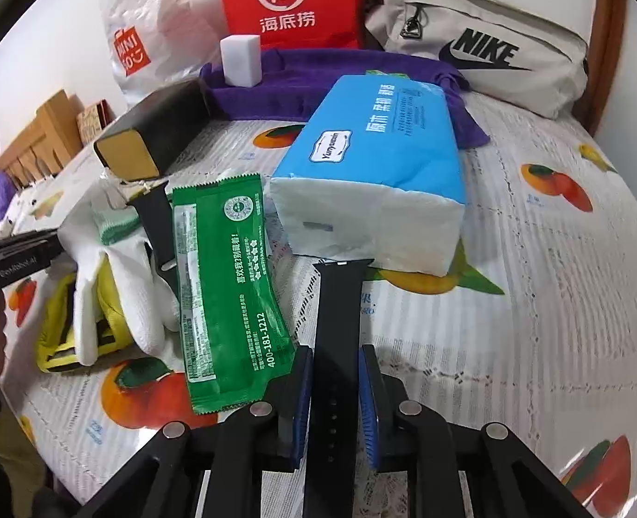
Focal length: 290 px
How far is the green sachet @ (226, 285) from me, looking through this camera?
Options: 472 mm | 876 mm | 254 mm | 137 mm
137 mm
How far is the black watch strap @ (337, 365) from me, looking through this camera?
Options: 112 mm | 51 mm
112 mm
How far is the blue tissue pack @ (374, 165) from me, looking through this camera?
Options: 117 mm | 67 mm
117 mm
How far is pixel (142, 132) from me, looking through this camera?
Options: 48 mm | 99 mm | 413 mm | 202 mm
202 mm
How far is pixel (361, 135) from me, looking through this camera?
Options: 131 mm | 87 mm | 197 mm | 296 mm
131 mm
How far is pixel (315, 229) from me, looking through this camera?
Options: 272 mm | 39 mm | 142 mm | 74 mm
142 mm
